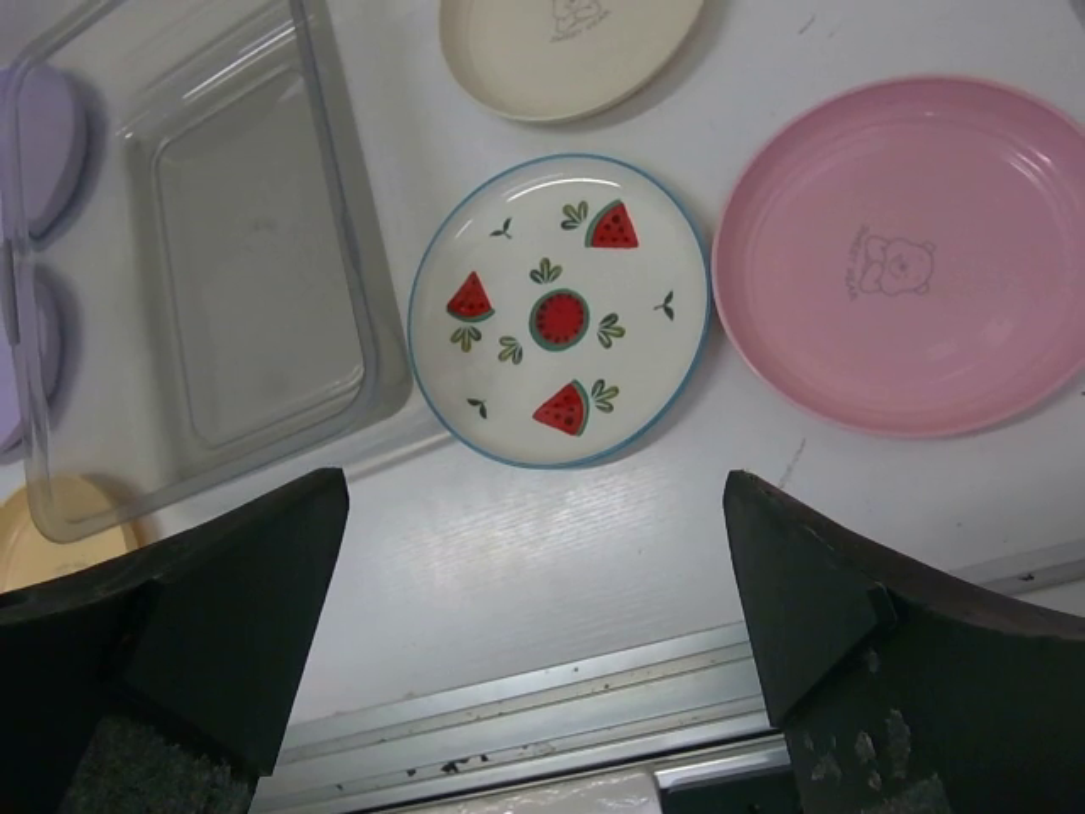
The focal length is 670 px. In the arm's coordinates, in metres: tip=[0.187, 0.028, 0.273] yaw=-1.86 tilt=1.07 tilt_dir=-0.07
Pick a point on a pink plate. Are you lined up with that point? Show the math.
Pink plate: at (899, 255)
Spot straight below the gripper: (717, 501)
Offset right in the picture ~ 0.107 m
Offset up in the picture ~ 0.136 m
Picture right, in the arm's axes = (cos(yaw), sin(yaw)) = (cos(-1.86), sin(-1.86)) = (-0.285, -0.958)
Picture up, in the arm's axes = (-sin(yaw), cos(yaw)) = (0.958, -0.285)
Move = offset right * picture right + offset up * picture up = 0.107 * (-0.285, -0.958) + 0.136 * (0.958, -0.285) = (0.100, -0.141) m
New position = tip + move = (0.187, 0.028) + (0.100, -0.141) = (0.287, -0.113) m
Distance to move = sqrt(0.100**2 + (-0.141)**2) = 0.173 m
Lined up (within 0.02 m)? 0.173 >= 0.02, so no
